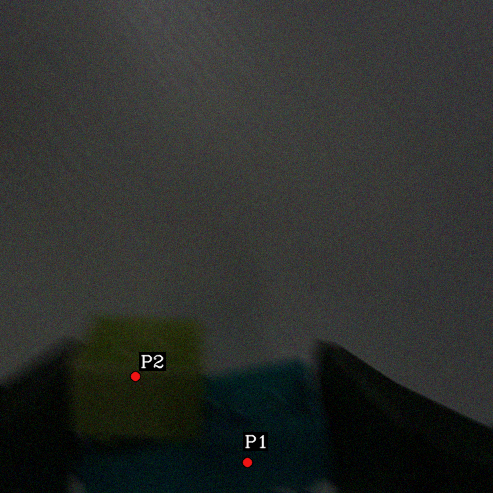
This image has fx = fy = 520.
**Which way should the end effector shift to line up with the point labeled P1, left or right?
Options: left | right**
right

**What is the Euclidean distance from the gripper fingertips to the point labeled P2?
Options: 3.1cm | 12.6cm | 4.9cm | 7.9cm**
3.1cm

